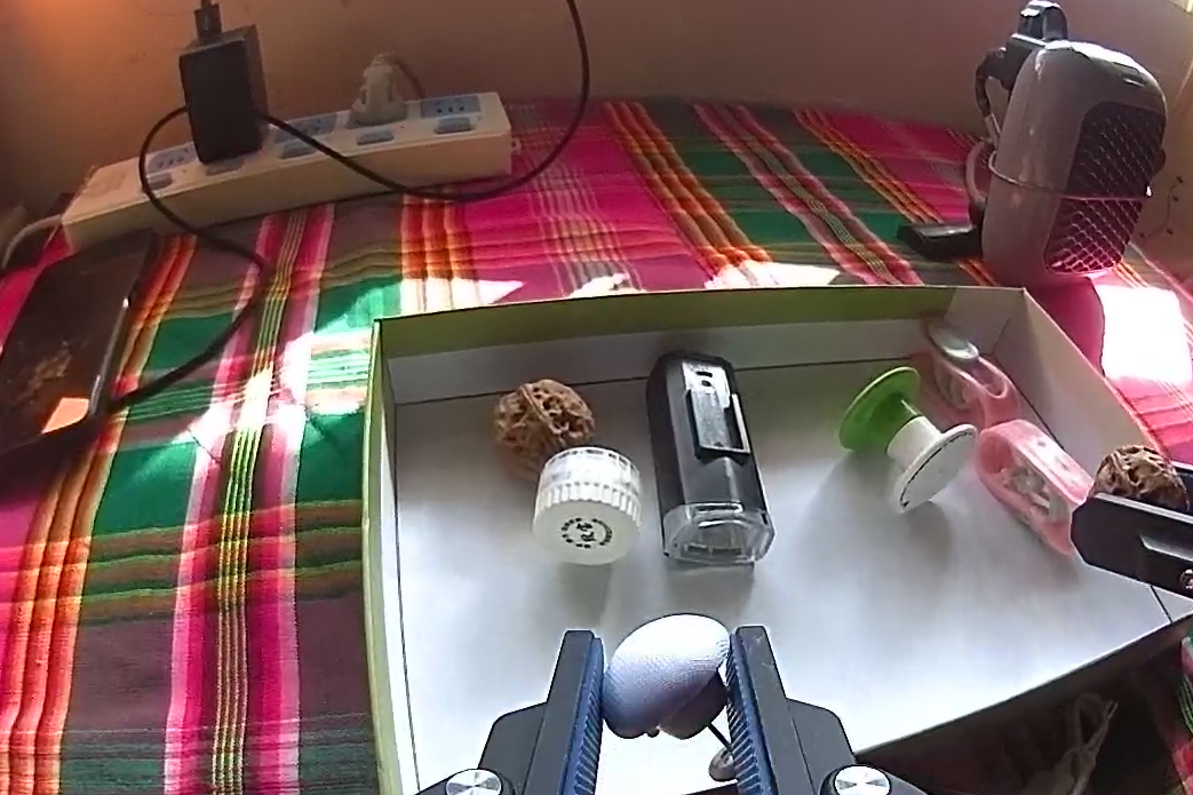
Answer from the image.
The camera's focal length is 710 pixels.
Q: Depth to the dark phone at pixel (61, 388), please.
A. 9.5 cm B. 19.2 cm C. 39.0 cm
A: B
Q: Edge to edge, how wide is the white cap at pixel (588, 506)?
A. 2.6 cm B. 5.4 cm
A: A
Q: Say the depth of the pink clip at pixel (1026, 470).
A. 12.7 cm B. 20.7 cm
A: B
